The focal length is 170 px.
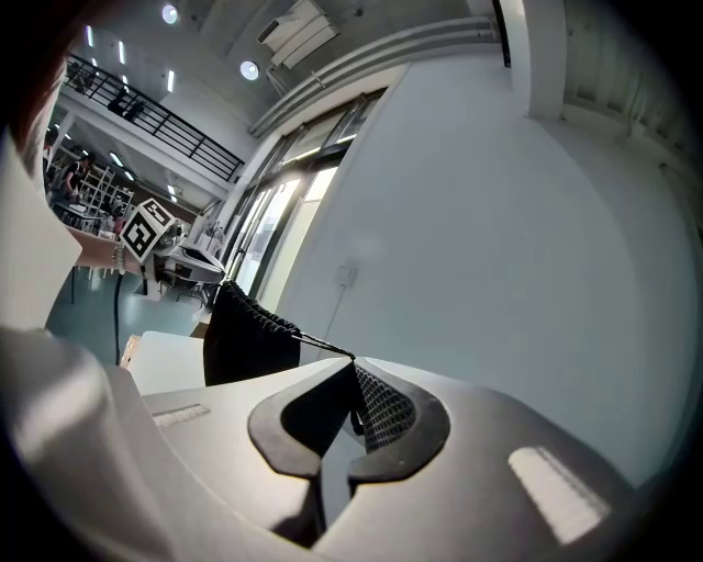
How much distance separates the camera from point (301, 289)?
2.838 feet

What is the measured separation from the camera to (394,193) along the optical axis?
2.401ft

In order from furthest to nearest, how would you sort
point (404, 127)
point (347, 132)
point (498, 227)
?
1. point (347, 132)
2. point (404, 127)
3. point (498, 227)

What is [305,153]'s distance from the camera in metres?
2.543

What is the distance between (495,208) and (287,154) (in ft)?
13.969

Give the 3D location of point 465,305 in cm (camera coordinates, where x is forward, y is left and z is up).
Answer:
(45.9, -36.0, -9.4)

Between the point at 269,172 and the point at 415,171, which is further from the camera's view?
the point at 269,172

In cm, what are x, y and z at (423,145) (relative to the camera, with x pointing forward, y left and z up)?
(72.6, -39.5, 72.0)

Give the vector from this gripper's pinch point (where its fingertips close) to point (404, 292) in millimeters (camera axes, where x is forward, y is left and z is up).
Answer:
(473, -199, -7)

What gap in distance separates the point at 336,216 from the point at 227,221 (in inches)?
170.56

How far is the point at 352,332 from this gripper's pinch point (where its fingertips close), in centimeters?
56.0

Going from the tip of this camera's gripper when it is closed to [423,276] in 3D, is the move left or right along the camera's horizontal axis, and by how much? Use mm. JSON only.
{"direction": "right", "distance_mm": 263}

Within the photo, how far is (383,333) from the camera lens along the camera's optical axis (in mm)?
574

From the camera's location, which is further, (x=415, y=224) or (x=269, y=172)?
(x=269, y=172)

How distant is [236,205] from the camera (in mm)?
3729

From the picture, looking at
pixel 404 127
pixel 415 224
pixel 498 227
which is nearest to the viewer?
pixel 498 227

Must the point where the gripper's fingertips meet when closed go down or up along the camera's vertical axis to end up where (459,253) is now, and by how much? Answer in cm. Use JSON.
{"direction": "up", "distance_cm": 13.3}

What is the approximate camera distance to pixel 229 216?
3.639m

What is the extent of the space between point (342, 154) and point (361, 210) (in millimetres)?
1387

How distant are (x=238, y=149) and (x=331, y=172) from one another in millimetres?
5454

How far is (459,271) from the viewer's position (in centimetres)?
49.7

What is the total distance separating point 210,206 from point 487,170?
6837 millimetres

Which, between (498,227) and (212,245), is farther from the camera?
(212,245)

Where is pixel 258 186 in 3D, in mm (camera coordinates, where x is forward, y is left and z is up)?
(3056, 2019, 1961)

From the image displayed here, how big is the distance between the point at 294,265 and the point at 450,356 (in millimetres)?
866

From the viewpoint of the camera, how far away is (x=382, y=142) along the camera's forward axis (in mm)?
904

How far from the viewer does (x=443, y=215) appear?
0.579 metres
